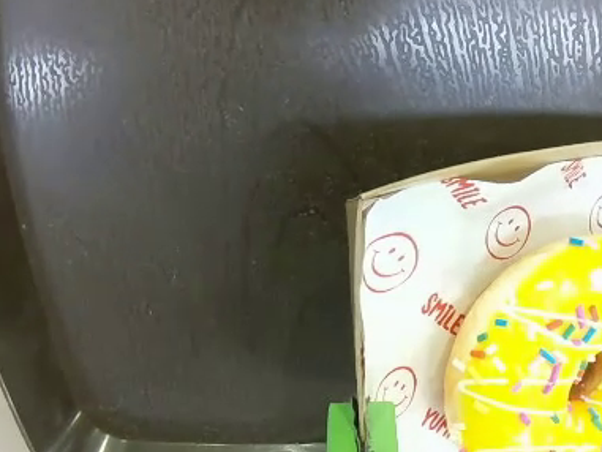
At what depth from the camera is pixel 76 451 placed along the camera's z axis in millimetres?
240

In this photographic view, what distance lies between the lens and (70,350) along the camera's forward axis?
23.4cm

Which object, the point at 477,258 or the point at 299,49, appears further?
the point at 299,49

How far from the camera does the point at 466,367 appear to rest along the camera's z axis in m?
0.15

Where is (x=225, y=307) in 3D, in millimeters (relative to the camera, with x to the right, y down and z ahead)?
(-29, 31, 216)

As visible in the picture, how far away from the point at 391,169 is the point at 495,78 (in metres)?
0.05

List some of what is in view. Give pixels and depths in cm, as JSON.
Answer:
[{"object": "yellow sprinkled donut", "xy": [575, 364], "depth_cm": 14.9}, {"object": "cardboard box", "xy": [417, 261], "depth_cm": 14.6}]

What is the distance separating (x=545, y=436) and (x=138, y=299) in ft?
0.52

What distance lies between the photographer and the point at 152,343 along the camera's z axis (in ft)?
0.74

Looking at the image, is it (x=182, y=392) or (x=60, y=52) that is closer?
(x=60, y=52)

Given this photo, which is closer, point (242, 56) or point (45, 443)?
point (242, 56)

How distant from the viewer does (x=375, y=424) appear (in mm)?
124

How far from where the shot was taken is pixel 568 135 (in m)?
0.18

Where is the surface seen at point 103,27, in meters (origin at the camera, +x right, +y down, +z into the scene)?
(-0.070, -0.069, 0.183)

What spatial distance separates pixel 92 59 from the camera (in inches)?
7.39

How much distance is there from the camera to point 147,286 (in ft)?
0.71

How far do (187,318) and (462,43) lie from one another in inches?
5.63

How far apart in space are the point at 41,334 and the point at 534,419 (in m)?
0.20
